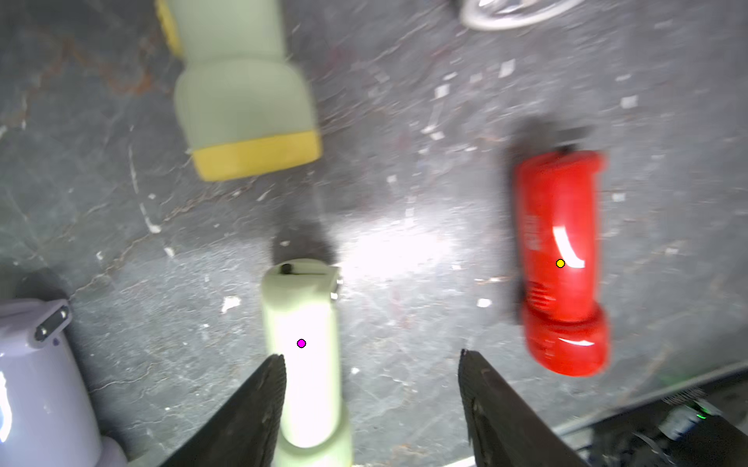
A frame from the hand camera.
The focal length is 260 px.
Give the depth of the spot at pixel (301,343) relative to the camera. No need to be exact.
128 millimeters
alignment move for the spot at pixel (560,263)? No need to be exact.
Right: 98 millimeters, then up: 8 millimeters
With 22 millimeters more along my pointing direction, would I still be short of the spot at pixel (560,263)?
Yes
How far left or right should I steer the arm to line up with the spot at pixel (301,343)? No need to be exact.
Left: 36 millimeters
